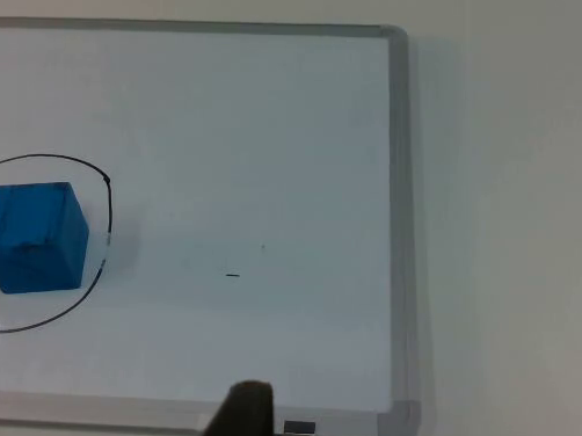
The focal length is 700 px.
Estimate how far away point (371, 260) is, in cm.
46.8
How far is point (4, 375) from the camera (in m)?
0.421
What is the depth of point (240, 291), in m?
0.454
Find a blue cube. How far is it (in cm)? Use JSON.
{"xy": [33, 240], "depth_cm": 41.8}
